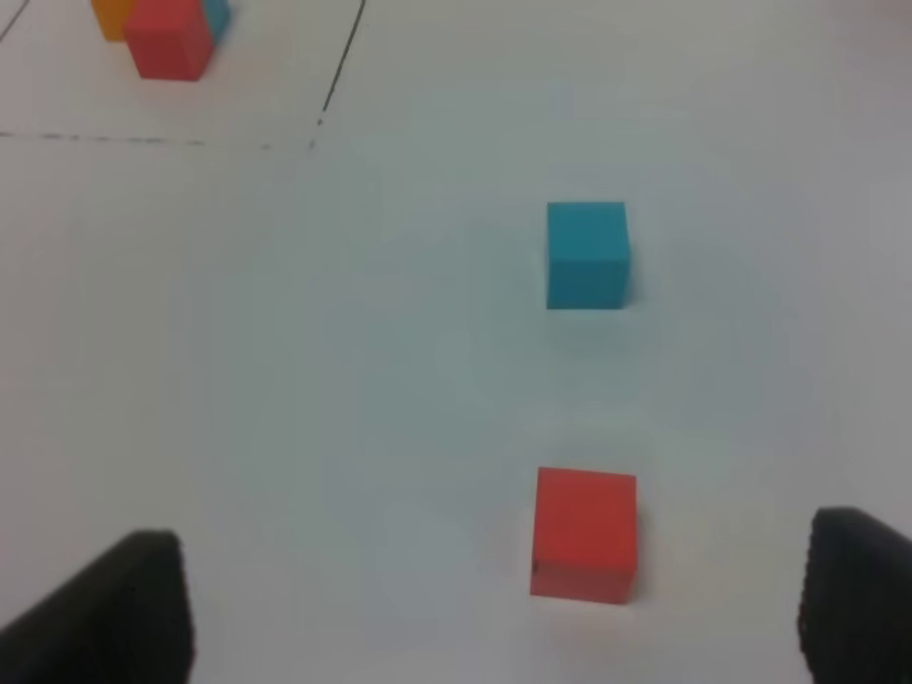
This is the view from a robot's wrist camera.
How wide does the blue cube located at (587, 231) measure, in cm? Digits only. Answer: 4.0
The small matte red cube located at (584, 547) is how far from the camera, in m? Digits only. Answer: 0.330
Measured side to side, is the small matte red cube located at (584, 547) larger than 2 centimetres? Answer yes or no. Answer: yes
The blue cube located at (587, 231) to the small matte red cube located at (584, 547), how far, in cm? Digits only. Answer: 17.0
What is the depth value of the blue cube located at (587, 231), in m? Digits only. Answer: 0.434
